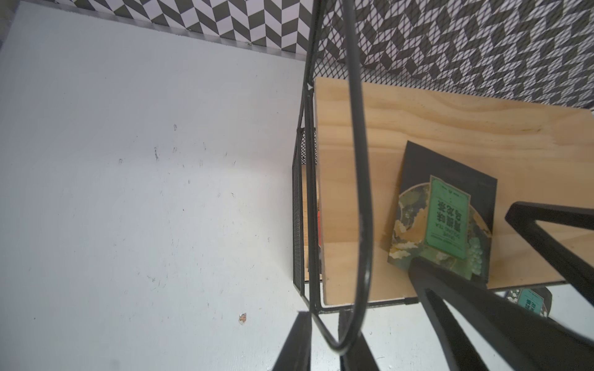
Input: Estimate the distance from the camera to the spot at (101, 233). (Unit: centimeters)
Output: 25.6 cm
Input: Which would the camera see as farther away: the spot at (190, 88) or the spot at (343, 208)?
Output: the spot at (190, 88)
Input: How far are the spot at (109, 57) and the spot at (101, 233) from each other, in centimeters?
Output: 23.9 cm
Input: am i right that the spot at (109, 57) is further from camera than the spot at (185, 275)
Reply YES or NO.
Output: YES
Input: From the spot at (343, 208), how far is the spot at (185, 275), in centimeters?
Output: 22.9 cm
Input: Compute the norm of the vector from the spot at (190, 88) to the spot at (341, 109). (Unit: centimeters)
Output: 26.4 cm
